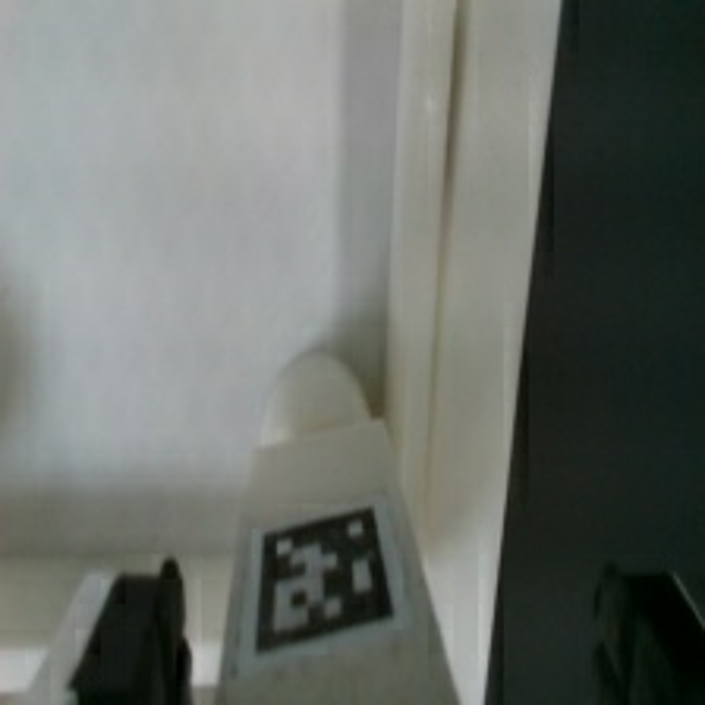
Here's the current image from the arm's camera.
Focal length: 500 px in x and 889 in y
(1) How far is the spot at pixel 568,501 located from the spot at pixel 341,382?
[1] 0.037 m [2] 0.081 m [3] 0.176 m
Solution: 2
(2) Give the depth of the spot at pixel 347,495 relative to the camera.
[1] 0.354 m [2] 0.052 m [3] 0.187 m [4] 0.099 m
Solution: 4
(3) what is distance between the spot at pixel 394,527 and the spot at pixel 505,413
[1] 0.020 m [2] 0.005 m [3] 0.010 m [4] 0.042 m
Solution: 4
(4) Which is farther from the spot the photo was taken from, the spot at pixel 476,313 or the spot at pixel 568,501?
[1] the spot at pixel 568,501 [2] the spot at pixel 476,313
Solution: 1
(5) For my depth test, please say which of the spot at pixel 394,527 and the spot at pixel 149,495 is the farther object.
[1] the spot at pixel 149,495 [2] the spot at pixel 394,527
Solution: 1
